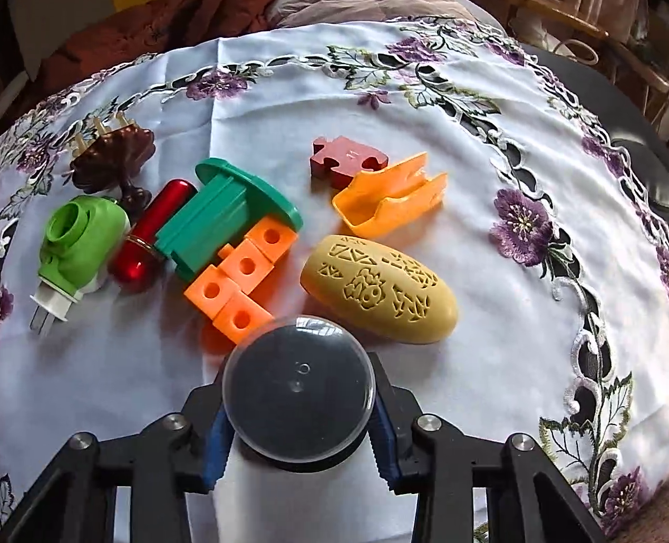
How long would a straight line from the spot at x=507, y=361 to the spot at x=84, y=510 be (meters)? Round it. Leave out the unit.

0.18

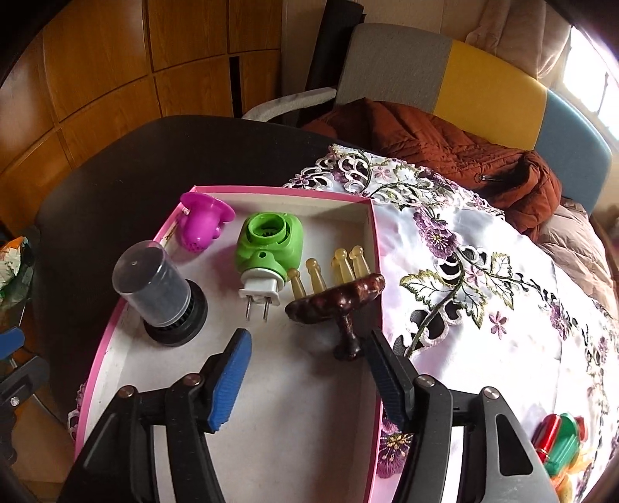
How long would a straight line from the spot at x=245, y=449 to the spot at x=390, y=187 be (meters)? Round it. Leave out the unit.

0.31

